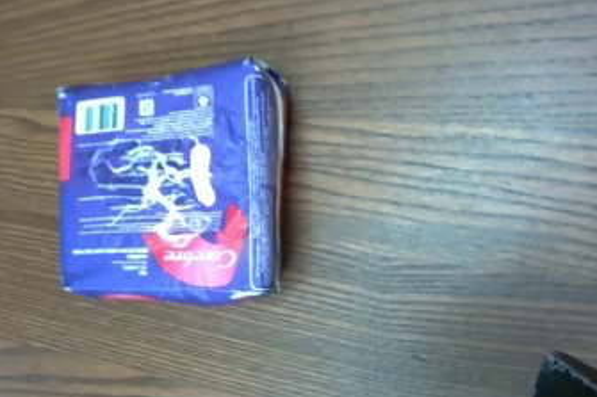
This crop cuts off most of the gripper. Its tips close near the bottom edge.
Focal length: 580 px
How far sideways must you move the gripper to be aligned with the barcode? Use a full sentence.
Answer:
The left/right displacement of the barcode relative to the tool tip is 86 mm left.
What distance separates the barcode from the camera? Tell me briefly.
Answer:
The camera is separated from the barcode by 323 mm.
